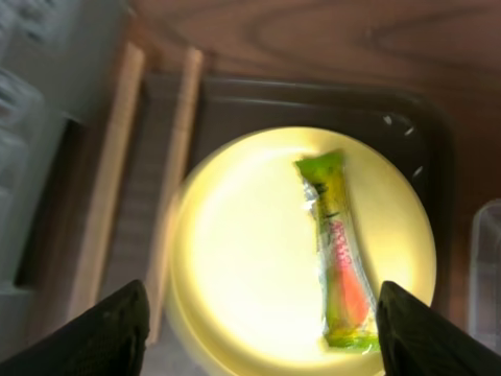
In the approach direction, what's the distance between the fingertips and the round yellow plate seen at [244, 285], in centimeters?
13 centimeters
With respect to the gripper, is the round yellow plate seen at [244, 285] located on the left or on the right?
left
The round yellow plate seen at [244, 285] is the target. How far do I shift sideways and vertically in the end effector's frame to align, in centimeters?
left by 1 centimeter, then down by 10 centimeters
